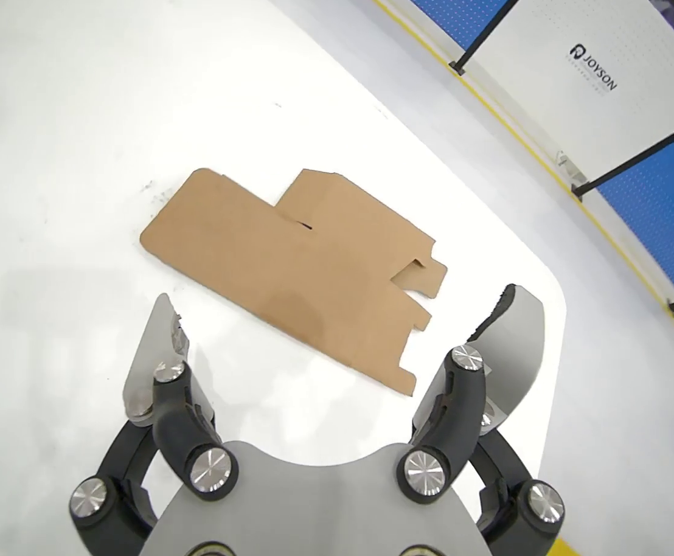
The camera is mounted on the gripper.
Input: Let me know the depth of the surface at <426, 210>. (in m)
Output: It's about 0.341m away.
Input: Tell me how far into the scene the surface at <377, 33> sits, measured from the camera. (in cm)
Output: Depth: 197.0cm.
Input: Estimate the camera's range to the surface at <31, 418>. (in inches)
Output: It's roughly 5.6in from the lens.
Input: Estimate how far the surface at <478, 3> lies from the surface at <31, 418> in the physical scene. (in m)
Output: Roughly 2.926m.
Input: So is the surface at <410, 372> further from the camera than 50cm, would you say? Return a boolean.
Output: False
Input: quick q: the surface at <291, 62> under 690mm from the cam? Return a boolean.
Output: True
